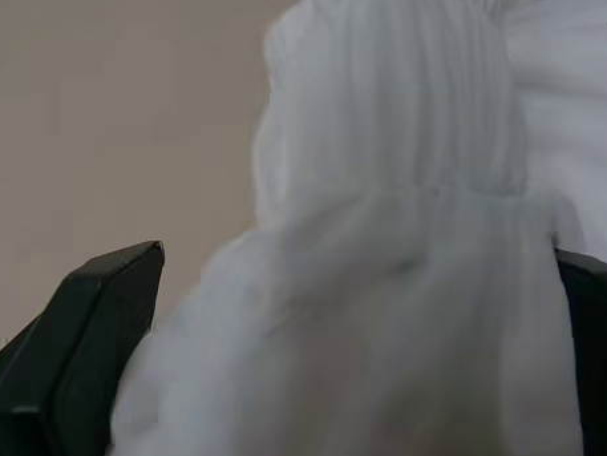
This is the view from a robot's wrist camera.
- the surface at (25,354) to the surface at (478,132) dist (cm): 7.4
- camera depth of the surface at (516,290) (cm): 7.6
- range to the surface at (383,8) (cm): 8.9
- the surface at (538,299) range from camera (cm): 7.7
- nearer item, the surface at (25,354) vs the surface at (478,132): surface at (25,354)
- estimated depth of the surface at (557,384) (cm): 7.3
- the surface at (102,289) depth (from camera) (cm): 7.1
